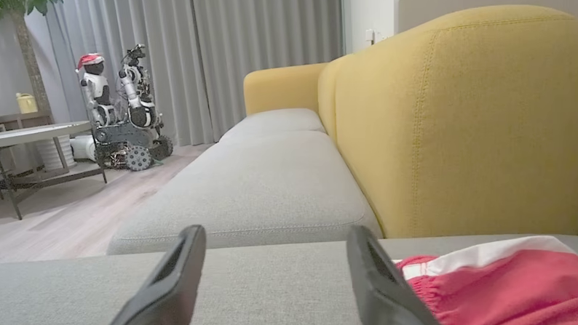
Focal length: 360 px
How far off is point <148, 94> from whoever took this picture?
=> Estimated at 299.1 cm.
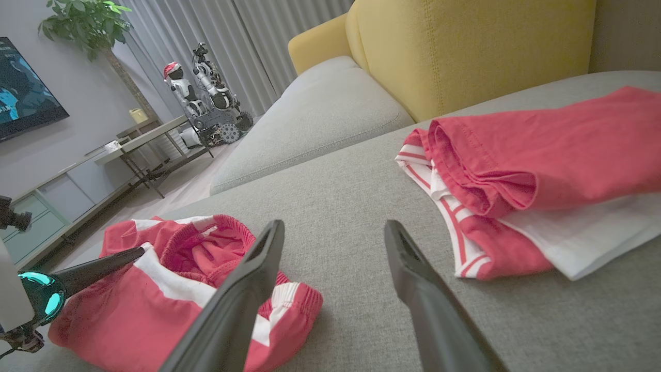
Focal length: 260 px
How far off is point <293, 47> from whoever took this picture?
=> Estimated at 246.3 cm.
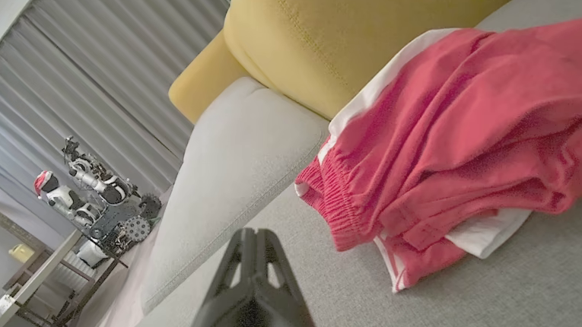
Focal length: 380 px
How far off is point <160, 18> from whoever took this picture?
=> Estimated at 341.9 cm.
